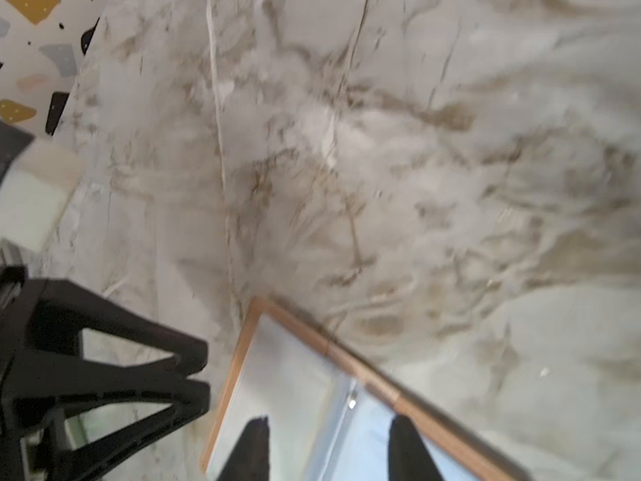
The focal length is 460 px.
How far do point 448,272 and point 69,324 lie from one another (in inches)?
6.82

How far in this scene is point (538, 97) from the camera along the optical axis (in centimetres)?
18.6

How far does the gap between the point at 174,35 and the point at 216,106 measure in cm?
9.6

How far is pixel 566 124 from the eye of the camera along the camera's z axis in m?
0.179

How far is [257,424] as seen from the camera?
0.313 feet

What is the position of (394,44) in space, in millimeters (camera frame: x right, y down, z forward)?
(40, -98, 233)

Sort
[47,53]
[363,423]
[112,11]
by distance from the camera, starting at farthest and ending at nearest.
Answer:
[47,53] > [112,11] > [363,423]

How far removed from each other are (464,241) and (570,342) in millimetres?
54

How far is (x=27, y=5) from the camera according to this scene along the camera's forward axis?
1.591ft

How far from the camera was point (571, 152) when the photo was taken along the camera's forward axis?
0.580ft

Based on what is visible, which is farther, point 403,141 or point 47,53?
point 47,53

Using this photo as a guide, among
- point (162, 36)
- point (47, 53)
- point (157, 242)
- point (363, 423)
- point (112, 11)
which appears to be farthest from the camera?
point (47, 53)

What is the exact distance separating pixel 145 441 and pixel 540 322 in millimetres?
169

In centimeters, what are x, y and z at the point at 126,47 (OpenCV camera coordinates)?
(-18.6, -17.4, 42.4)

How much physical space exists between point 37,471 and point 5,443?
2.1 cm

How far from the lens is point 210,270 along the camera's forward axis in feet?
1.015

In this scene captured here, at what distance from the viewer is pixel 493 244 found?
194mm

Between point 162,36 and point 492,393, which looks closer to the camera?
point 492,393

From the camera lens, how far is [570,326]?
17.4 cm

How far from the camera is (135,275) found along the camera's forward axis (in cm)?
36.9

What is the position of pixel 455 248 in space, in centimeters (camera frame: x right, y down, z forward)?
(6.1, 0.3, 20.4)

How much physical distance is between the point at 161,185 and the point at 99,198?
0.099 metres

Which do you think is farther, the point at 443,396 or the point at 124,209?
the point at 124,209
